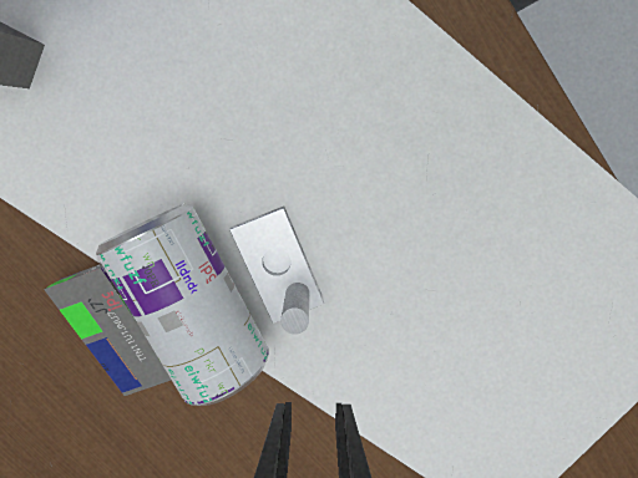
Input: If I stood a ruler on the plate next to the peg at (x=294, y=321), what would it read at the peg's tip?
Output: approximately 4.7 cm
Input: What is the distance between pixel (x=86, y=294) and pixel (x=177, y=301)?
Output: approximately 9.2 cm
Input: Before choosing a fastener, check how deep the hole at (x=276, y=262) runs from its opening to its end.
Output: approximately 0.7 cm
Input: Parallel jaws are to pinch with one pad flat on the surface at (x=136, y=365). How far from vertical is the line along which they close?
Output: approximately 12°
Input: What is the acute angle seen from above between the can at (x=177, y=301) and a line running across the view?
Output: approximately 65°
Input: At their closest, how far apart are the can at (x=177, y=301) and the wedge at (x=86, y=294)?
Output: approximately 1.5 cm
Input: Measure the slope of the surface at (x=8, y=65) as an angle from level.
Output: approximately 90°
